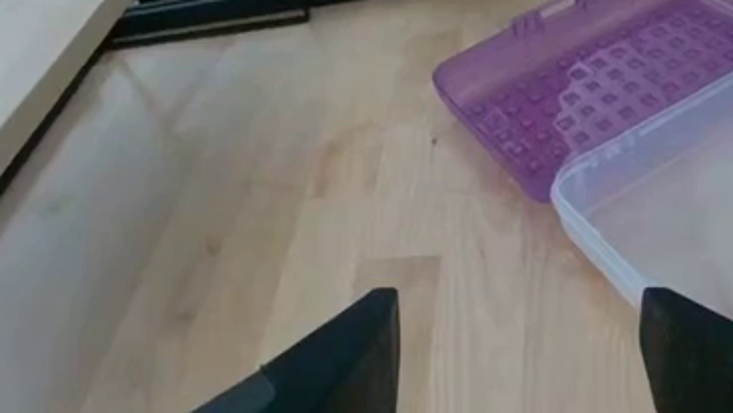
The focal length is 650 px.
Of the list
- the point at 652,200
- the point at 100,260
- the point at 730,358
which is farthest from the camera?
the point at 100,260

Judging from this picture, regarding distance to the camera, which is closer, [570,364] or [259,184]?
[570,364]

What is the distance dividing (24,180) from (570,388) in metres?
0.438

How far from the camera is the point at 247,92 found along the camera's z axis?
20.47 inches

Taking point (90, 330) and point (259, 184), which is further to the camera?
point (259, 184)

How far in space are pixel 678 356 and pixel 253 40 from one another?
1.737 ft

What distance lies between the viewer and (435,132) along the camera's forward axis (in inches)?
16.62

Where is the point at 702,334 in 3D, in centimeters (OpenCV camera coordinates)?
(4.5, 1.7, 8.0)

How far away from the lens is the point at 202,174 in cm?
46.8

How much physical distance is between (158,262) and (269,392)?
36.8 centimetres

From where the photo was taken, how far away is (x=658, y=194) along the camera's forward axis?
32.7 centimetres

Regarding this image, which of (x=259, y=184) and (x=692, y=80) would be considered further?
(x=259, y=184)

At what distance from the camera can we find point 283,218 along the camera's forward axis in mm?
412

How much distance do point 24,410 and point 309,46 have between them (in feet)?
1.052

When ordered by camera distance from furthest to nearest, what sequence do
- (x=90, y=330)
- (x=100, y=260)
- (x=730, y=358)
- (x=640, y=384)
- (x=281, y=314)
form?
(x=100, y=260) → (x=90, y=330) → (x=281, y=314) → (x=640, y=384) → (x=730, y=358)

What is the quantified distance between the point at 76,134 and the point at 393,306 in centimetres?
51.3

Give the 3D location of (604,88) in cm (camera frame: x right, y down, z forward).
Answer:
(15.0, -7.4, 39.0)

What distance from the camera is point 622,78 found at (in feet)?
1.279

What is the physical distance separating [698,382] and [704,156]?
0.294 metres

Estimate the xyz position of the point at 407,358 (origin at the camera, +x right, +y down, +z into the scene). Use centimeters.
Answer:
(2.1, 7.4, 31.6)

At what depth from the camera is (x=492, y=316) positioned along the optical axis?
31.6cm

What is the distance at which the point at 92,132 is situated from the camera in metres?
0.548

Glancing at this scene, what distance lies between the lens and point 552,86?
0.404 metres
